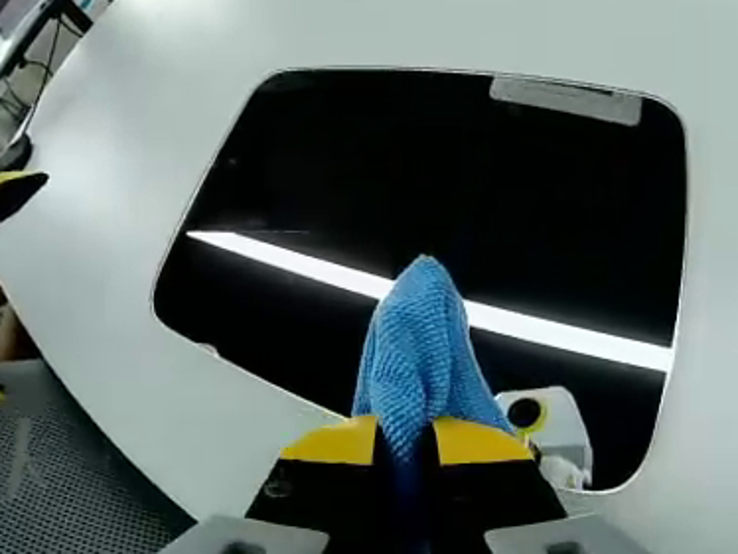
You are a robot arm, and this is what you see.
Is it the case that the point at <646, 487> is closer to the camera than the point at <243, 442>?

Yes.

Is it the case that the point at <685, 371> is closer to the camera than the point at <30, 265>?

Yes.

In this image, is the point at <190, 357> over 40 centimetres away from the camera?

No.

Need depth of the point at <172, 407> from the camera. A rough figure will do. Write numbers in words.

Seventeen centimetres.

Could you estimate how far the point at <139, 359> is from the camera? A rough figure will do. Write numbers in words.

Nineteen centimetres.

